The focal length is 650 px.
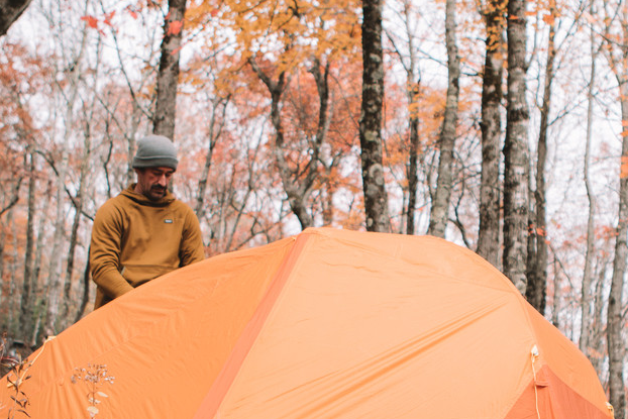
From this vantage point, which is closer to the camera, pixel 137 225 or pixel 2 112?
pixel 137 225

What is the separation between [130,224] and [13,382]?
70.1 inches

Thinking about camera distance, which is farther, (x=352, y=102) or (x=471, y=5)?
(x=352, y=102)

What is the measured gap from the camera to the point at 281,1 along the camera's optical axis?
1108cm

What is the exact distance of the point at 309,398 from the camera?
9.43 ft

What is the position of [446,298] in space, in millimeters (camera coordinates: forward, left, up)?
(3417, -712, -480)

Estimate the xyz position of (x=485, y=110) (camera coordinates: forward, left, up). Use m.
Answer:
(9.41, -2.44, 1.37)

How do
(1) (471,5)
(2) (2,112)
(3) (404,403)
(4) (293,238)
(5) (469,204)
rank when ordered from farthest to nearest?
1. (5) (469,204)
2. (2) (2,112)
3. (1) (471,5)
4. (4) (293,238)
5. (3) (404,403)

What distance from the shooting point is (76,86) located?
57.9 ft

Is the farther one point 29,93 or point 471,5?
point 29,93

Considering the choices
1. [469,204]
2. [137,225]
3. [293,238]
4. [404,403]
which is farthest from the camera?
[469,204]

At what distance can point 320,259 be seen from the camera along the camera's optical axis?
11.2 feet

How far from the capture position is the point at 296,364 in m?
2.98

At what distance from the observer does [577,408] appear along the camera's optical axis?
3.42m

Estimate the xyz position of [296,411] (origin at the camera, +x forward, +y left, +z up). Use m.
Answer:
(2.83, 0.08, -0.91)

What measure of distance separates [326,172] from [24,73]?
8.78 metres

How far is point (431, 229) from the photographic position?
10469 millimetres

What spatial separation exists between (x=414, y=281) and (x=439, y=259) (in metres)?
0.28

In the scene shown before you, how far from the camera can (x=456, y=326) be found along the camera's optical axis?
3282mm

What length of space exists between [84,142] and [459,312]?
17.1 m

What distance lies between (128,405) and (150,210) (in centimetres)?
173

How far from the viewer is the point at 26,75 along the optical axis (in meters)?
18.6

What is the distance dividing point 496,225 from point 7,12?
23.3 feet
